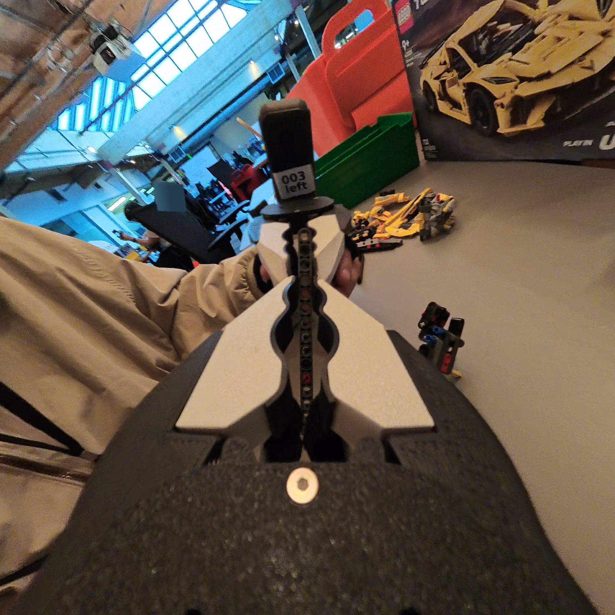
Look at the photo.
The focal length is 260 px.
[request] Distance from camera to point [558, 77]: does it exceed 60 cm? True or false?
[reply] False.
